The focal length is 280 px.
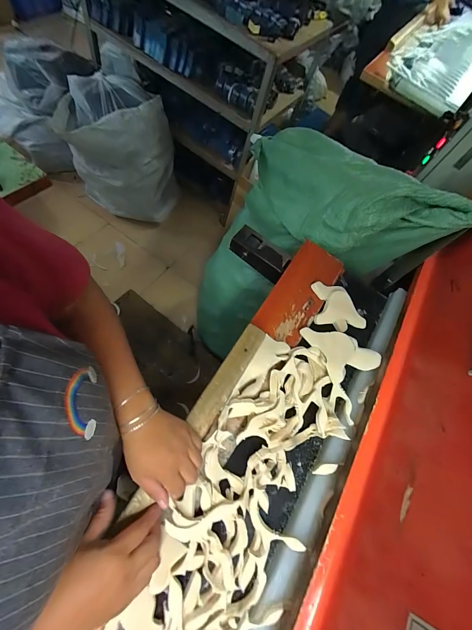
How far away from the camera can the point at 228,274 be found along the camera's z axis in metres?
1.15

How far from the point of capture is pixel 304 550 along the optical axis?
402 millimetres

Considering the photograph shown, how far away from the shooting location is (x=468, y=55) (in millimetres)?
1468

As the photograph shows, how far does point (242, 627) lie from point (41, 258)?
0.50 meters

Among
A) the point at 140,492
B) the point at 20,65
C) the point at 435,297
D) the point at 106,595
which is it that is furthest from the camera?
the point at 20,65

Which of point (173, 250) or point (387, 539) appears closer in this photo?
point (387, 539)

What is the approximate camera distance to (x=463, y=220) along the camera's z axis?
531 millimetres

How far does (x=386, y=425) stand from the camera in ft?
1.68

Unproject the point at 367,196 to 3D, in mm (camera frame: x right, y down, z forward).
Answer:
(295, -266, 619)

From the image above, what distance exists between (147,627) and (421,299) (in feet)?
2.31

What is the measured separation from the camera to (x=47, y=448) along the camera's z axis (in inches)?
8.21

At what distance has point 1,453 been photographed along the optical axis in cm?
18.0

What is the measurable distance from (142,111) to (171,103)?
0.20 meters

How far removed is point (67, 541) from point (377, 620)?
0.47 m

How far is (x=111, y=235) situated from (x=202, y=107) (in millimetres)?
875

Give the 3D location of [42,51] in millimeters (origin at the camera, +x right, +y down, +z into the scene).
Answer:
(-862, -1172, 1228)

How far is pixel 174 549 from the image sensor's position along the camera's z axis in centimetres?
37.6

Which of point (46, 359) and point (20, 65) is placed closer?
point (46, 359)

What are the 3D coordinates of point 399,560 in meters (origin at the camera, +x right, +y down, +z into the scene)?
(0.254, 0.381, 0.429)

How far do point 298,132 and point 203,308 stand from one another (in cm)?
81.5

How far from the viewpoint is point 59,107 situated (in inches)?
53.38

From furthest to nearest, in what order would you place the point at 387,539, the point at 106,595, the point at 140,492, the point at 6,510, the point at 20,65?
the point at 20,65 → the point at 387,539 → the point at 140,492 → the point at 106,595 → the point at 6,510

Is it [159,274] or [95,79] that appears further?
[159,274]
